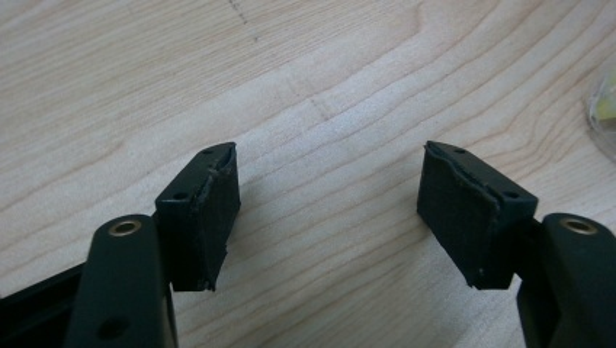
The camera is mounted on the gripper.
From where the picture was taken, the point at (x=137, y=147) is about 4.5 inches away.
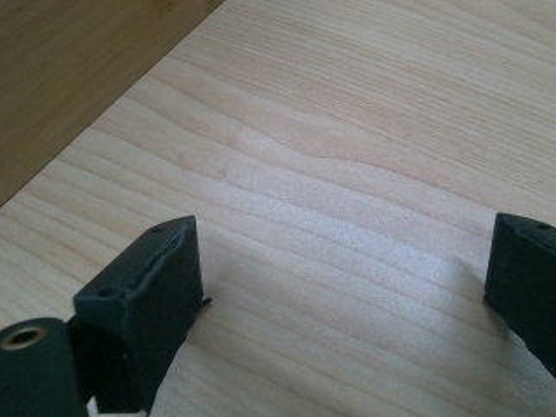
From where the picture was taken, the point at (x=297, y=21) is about 6.3 inches away.
